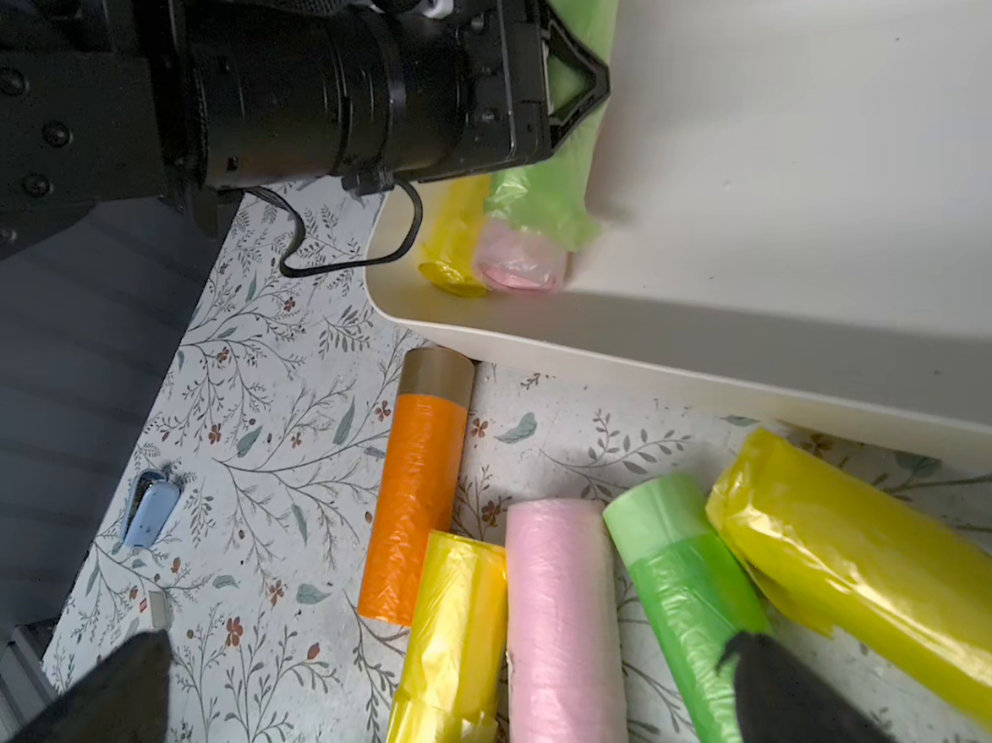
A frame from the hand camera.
**Question:** If I tell someone standing where the camera is to look left of the pink roll at pixel <568, 706> to find the yellow roll at pixel <985, 618>, is that correct advice?
A. no B. yes
**Answer:** A.

**Question:** If the pink roll at pixel <568, 706> should be pushed toward the yellow roll at pixel <985, 618>, do the fingers go on its left or right side in the camera image?
A. right B. left
**Answer:** B.

